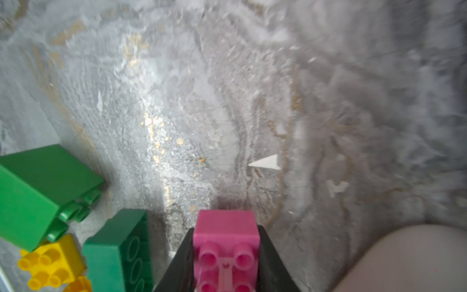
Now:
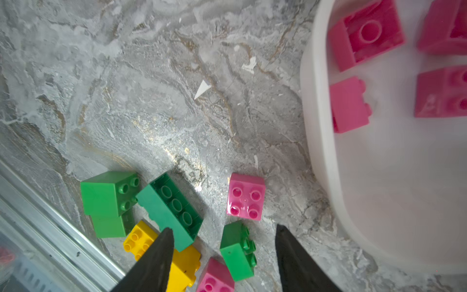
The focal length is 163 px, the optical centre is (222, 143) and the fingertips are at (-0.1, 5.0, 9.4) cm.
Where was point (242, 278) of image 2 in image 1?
out of view
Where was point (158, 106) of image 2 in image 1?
[198, 132]
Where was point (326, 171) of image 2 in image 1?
out of view
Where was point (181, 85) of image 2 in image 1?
[246, 136]
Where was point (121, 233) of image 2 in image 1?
[25, 246]
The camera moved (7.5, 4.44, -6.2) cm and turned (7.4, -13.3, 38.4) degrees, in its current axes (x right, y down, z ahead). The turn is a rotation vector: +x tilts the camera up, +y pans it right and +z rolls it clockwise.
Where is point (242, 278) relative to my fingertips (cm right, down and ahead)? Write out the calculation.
Same point in image 1: out of view, so can't triangulate
Estimated depth ≈ 14.2 cm
Right of the camera ≈ 1.8 cm
Down from the camera ≈ 11.0 cm
Offset = (right, down, depth) - fingertips = (1.8, 11.0, 14.2) - (-0.1, 5.0, 9.4) = (1.9, 6.0, 4.8) cm
If I closed now, would that point be between the fingertips? no
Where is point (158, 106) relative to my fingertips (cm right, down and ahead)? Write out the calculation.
Same point in image 1: (198, 132)
Lens distortion: small
Without the rotation = (198, 132) rotated by (-7.4, 13.3, -38.4) degrees = (239, 157)
Shift in x = 239 - 158 = 81 px
Pixels from centre = 239 - 222 = 17 px
Depth = (focal length × move right - pixels from centre × move ahead) / shift = (163 × 7.5 - 17 × (-6.2)) / 81 = (1222.5 - (-105.4)) / 81 = 1327.9 / 81 = 16.4 cm
Right of the camera ≈ -6.4 cm
Down from the camera ≈ -3.5 cm
Offset = (right, down, depth) - fingertips = (-6.4, -3.5, 16.4) - (-0.1, 5.0, 9.4) = (-6.3, -8.5, 7.0) cm
If I closed now, would that point be between the fingertips? no
